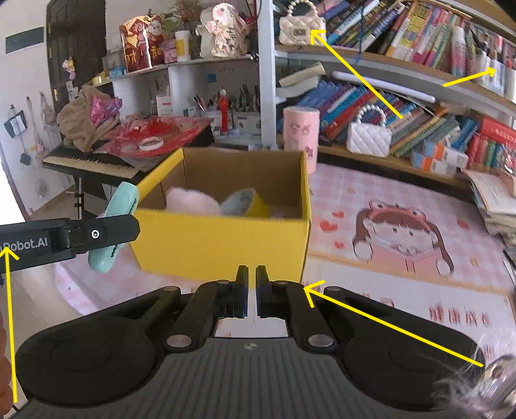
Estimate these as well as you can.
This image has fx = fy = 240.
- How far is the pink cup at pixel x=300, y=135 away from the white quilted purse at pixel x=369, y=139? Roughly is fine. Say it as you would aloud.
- twenty-two centimetres
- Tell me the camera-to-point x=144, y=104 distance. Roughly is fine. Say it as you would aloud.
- one hundred thirteen centimetres
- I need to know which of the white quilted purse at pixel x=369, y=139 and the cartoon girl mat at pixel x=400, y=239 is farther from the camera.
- the white quilted purse
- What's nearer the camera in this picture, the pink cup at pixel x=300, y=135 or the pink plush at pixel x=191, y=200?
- the pink plush
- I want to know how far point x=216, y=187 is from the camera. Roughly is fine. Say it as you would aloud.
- forty-eight centimetres
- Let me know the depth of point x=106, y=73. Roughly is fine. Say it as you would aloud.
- ninety-eight centimetres
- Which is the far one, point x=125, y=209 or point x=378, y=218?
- point x=378, y=218
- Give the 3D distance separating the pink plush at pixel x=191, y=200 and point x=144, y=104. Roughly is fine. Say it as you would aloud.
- one hundred twelve centimetres
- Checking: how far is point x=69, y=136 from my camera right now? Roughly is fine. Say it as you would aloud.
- eighty-eight centimetres
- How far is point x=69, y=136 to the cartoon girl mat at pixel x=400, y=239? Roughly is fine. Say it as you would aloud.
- one hundred thirty-two centimetres
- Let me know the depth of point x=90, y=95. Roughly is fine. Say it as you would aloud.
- ninety-two centimetres
